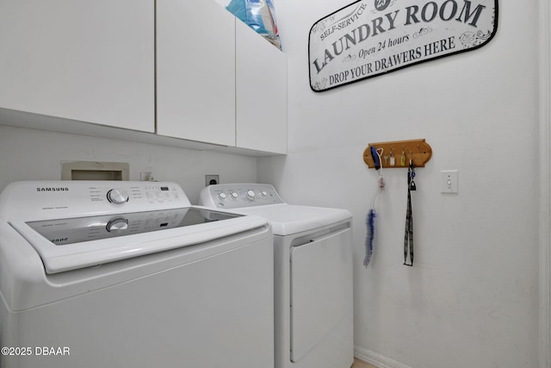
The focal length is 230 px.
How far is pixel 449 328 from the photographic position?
122cm

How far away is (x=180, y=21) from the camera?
1.10 meters

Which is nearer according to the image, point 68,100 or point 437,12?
point 68,100

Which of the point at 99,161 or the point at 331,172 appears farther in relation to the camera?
the point at 331,172

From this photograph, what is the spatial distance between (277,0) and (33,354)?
231 cm

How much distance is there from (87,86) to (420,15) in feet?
5.24

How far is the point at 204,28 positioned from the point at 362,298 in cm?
181

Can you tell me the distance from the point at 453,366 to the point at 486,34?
1642mm

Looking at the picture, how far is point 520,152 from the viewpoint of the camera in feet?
3.43

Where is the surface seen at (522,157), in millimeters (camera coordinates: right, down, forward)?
(1097, -119, 1042)

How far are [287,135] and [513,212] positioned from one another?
4.42 feet

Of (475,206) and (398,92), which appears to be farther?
(398,92)

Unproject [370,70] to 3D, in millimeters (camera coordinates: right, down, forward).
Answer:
(583, -697, 1436)

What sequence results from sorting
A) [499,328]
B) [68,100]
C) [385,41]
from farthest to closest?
[385,41], [499,328], [68,100]

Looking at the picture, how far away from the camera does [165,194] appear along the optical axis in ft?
4.06

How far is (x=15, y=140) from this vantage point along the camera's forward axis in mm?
956

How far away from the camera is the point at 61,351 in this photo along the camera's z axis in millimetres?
425

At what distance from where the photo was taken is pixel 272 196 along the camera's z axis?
1783 mm

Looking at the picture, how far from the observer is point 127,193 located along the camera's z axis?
3.58 feet

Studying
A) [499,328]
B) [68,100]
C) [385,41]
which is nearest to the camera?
[68,100]

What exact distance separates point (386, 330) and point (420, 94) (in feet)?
4.52

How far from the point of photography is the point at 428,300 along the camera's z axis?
50.1 inches

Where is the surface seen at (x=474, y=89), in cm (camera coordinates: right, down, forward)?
(97, -46, 114)
